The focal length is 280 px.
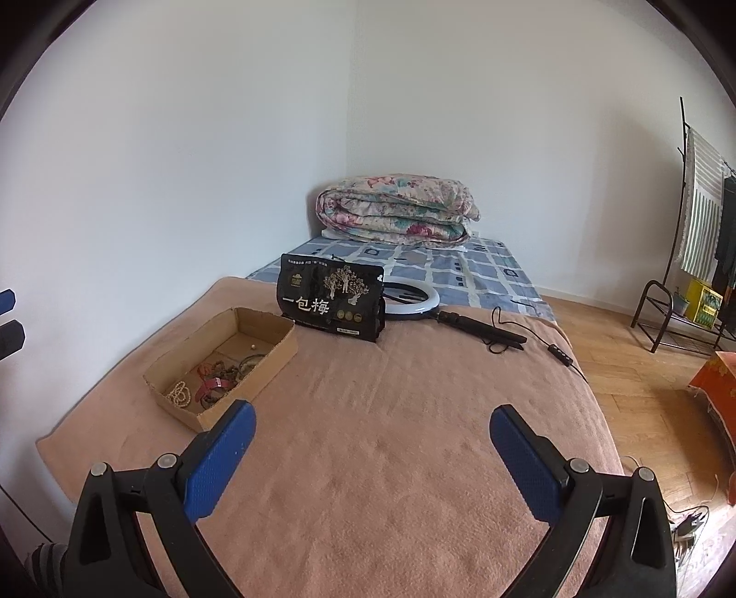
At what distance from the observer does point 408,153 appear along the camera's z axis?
1474mm

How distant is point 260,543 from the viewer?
0.219m

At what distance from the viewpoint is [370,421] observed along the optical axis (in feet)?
1.284

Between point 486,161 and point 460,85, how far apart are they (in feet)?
1.685

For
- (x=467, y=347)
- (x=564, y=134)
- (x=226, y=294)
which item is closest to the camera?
(x=467, y=347)

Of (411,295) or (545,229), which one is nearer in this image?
(411,295)

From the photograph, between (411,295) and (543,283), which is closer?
(411,295)

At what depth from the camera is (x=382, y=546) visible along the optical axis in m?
0.231

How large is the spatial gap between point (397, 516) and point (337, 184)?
1.265 metres

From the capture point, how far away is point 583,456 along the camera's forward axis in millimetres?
303

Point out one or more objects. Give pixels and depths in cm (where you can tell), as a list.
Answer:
- black pouch [330,296]: 57.3 cm
- orange box [713,382]
- shallow cardboard box [272,357]: 42.9 cm
- ring light [421,301]

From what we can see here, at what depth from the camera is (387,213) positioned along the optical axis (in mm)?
1224

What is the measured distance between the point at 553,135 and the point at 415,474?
1.876 meters

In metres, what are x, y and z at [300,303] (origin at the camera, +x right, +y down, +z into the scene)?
(-0.145, -0.034, 0.591)

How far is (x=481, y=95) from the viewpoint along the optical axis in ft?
3.861

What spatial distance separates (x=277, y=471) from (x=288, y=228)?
3.388 feet

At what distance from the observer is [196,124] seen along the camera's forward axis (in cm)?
50.9

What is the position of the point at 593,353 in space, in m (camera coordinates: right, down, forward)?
(1.125, 0.168, 1.090)
